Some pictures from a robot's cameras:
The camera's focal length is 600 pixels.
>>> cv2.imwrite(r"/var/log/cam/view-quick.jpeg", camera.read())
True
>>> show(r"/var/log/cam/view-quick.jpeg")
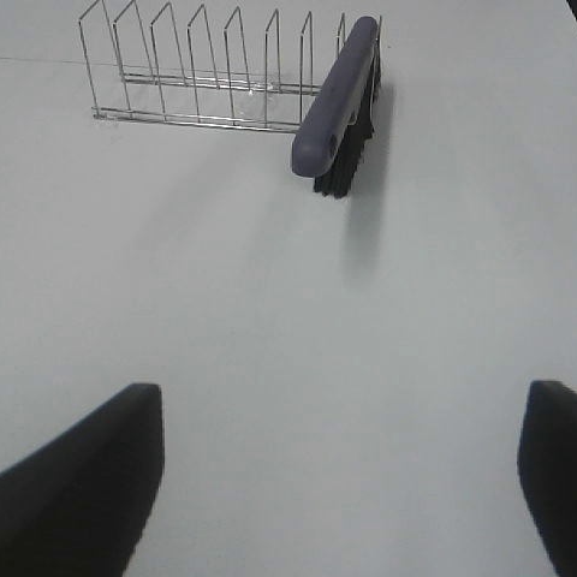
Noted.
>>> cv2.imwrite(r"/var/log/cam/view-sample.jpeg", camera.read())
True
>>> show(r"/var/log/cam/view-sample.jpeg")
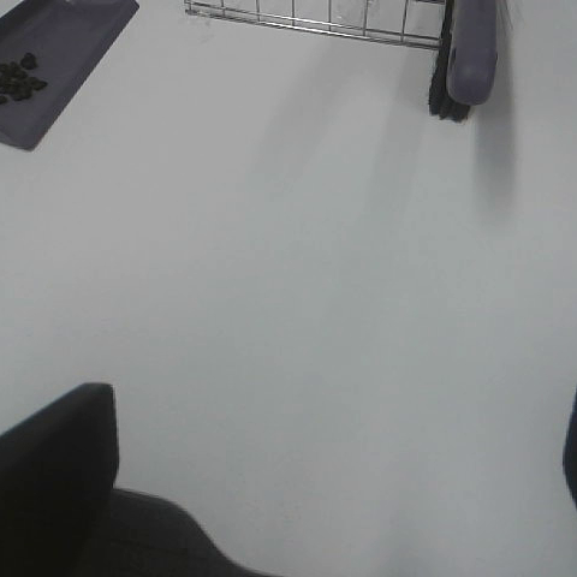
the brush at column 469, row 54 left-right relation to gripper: right
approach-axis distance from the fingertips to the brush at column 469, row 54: 11 in
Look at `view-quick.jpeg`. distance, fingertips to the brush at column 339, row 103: 14 in
